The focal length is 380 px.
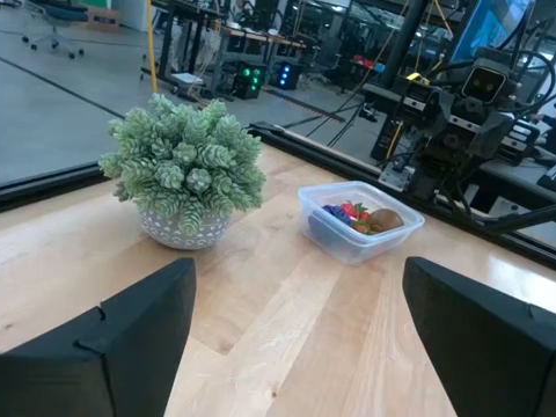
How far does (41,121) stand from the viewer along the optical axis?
2539mm

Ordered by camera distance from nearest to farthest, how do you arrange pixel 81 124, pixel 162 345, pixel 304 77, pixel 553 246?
pixel 162 345
pixel 553 246
pixel 81 124
pixel 304 77

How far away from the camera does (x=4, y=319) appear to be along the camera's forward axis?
9.96 inches

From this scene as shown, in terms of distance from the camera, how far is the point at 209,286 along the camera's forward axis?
1.143 feet

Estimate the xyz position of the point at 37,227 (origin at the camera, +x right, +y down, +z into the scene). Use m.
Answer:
(-0.227, 0.018, 0.346)

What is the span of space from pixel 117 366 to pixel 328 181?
663mm

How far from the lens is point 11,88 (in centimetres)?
288.2

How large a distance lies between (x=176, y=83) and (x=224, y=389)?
13.585 feet

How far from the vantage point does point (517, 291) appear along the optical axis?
0.54m

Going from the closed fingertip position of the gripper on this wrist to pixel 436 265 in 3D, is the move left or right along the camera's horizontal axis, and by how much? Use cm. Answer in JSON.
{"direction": "right", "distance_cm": 3.3}

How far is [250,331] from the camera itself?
0.31m

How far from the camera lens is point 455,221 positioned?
2.312 feet

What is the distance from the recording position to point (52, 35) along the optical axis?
4330 mm

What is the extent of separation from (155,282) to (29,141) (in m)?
2.64

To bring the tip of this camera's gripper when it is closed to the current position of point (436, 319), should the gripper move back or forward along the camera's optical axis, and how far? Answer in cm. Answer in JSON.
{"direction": "back", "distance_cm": 2.0}

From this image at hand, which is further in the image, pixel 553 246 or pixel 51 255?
pixel 553 246

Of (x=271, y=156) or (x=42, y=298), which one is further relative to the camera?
(x=271, y=156)

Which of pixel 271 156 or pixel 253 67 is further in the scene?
pixel 253 67

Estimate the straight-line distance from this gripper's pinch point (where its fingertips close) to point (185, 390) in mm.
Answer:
187

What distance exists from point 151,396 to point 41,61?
4.49m

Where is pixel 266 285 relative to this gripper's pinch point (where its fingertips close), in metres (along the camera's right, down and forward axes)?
(-0.019, 0.057, 0.267)

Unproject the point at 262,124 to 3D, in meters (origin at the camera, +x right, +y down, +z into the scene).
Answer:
(-0.036, -0.187, 0.839)

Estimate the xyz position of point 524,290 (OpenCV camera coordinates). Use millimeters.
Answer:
(359, 119, 549)

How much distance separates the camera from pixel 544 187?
933 millimetres

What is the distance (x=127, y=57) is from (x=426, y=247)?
512.2 cm

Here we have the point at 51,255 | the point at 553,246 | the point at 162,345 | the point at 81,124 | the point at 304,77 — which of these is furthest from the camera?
the point at 304,77

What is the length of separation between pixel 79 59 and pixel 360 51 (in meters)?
3.26
